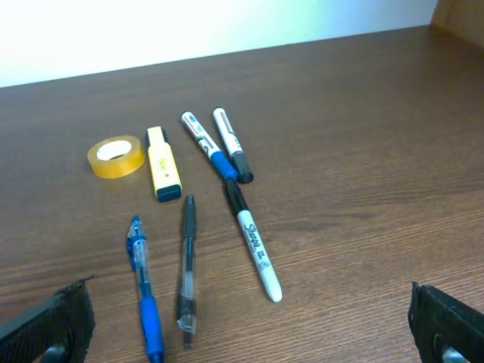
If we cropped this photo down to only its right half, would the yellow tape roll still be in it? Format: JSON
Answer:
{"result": "no"}
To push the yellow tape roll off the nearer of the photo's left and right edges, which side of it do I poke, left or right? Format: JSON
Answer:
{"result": "right"}
